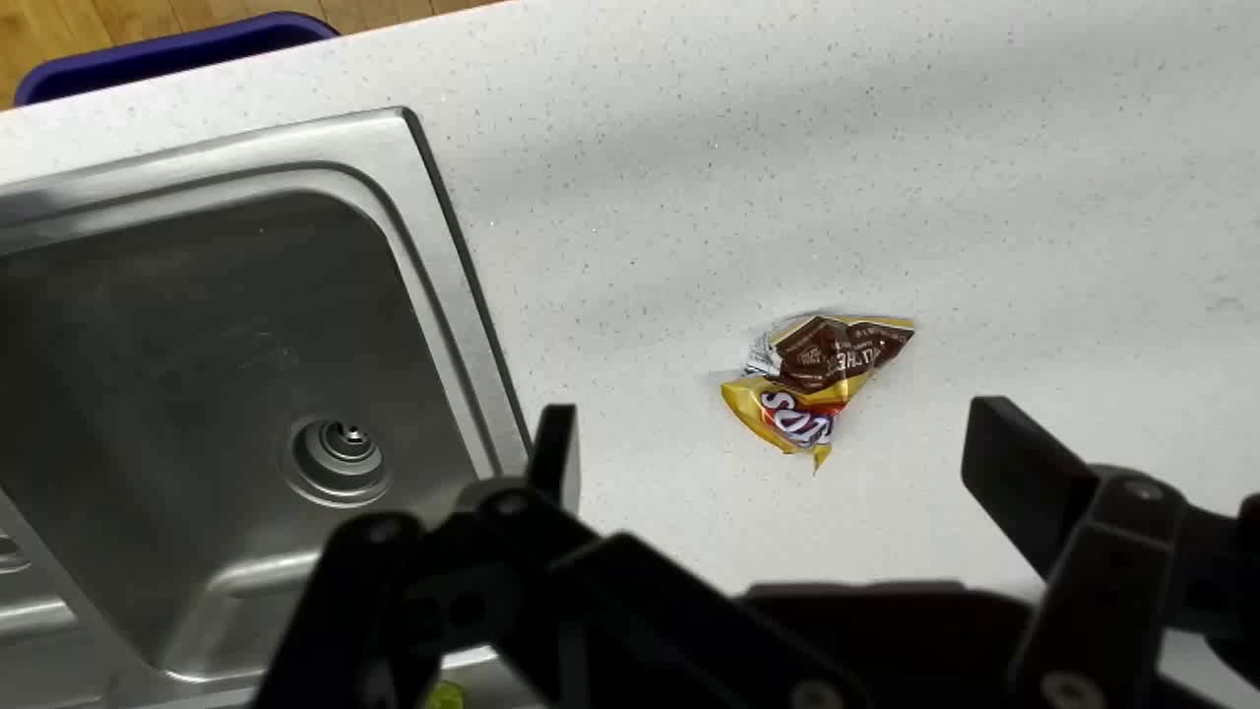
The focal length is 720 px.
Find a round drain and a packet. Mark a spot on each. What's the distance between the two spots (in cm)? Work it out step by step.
Round drain: at (343, 481), depth ~ 74.6 cm
Packet: at (815, 357), depth ~ 47.3 cm
Gap across the image ~ 44.3 cm
Depth gap = 74.6 - 47.3 = 27.3 cm
Total distance = sqrt(gap across the image**2 + depth gap**2) = sqrt(44.3**2 + 27.3**2) = 52.0 cm
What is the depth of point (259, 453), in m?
0.704
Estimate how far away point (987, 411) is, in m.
0.149
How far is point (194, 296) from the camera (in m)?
0.621
